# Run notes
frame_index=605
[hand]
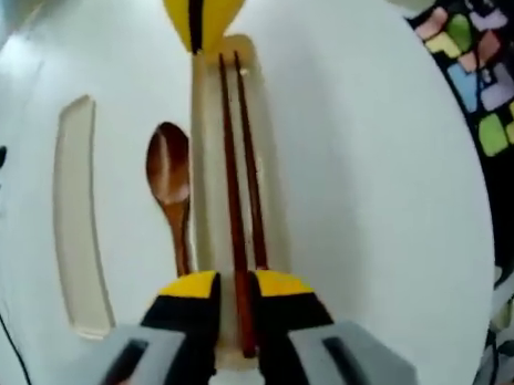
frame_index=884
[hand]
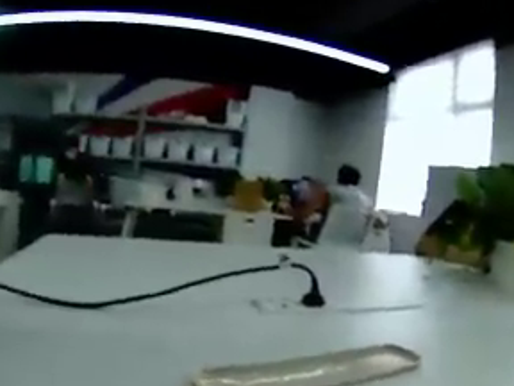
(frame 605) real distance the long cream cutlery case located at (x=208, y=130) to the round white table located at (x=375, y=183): 125mm
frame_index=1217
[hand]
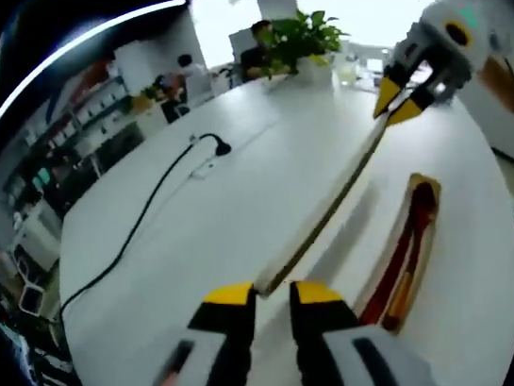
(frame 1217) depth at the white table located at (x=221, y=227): 263mm
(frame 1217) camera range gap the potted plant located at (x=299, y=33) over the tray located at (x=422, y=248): 477mm
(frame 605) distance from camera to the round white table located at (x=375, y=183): 146mm
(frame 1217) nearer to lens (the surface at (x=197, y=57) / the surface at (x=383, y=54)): the surface at (x=383, y=54)
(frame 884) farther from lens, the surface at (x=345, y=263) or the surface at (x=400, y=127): the surface at (x=400, y=127)
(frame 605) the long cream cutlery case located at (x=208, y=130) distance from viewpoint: 161mm
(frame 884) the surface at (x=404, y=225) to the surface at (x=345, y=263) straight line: 1613mm
